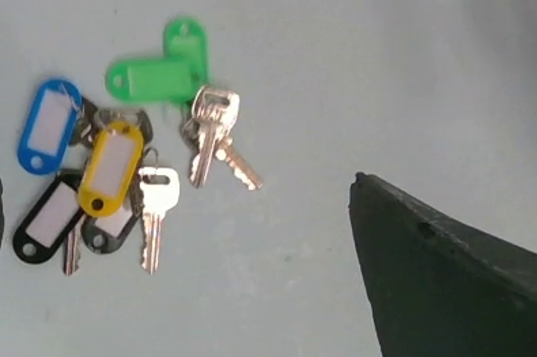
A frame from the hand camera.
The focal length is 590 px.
If a robot that mixes up left and right were told to grab the one on the left in this view, which of the green tag at 144,78 or the blue-tagged key at 57,103 would it grab?
the green tag

After a pan to centre the blue-tagged key at 57,103 that goes twice as far as needed, on which side of centre does the blue-tagged key at 57,103 end up, right or left?
right

If you read the photo like a line of Hebrew text, does the small metal key at 157,178 come before or after the middle?
after

